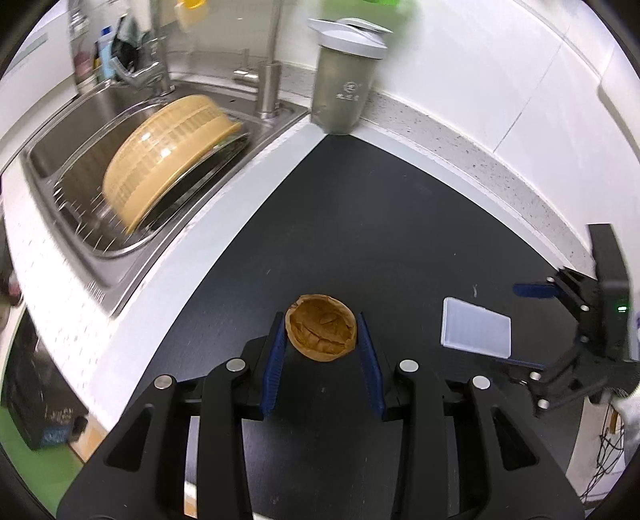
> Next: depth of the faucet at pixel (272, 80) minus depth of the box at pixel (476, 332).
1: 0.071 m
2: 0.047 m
1
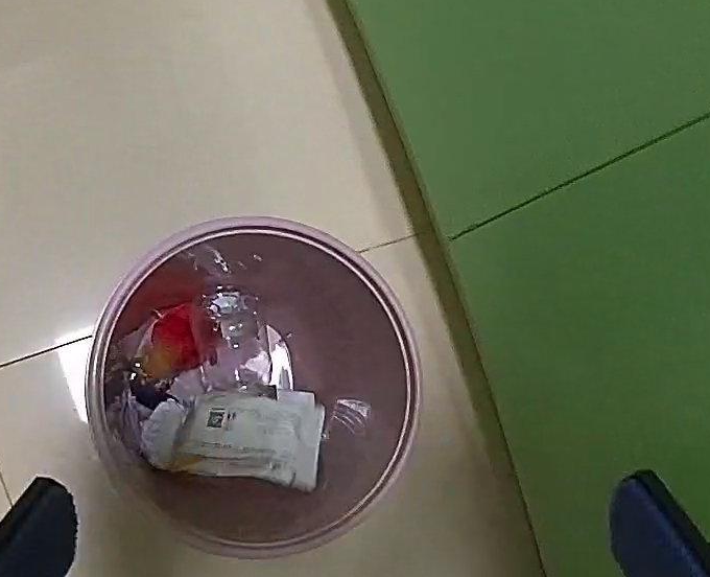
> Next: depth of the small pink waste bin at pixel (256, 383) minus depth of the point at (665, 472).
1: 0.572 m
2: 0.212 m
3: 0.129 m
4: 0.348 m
3
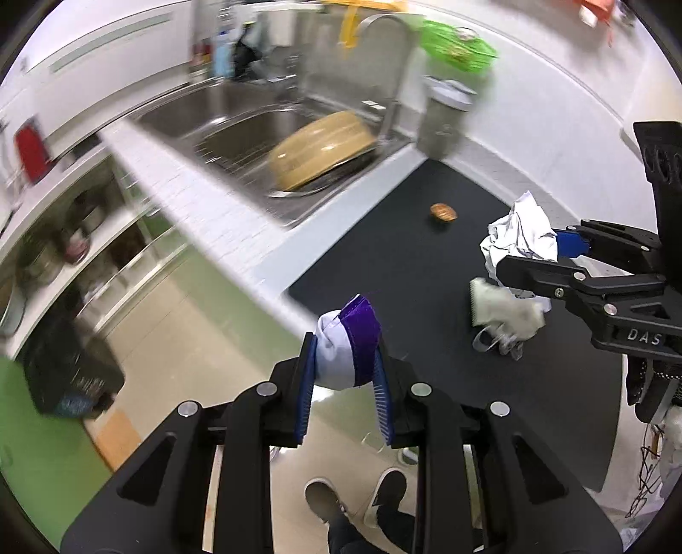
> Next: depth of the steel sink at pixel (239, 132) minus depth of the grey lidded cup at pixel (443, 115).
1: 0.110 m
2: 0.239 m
1
